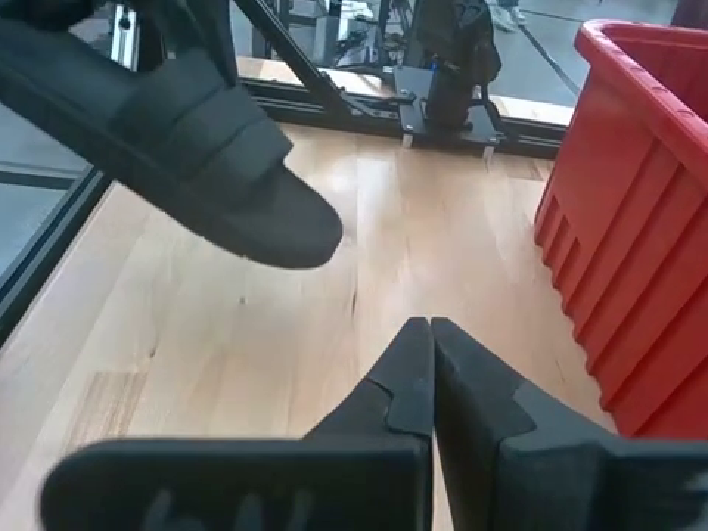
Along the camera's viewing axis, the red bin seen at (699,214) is 26.4 centimetres out.
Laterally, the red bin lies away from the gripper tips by 16.1 centimetres to the right.
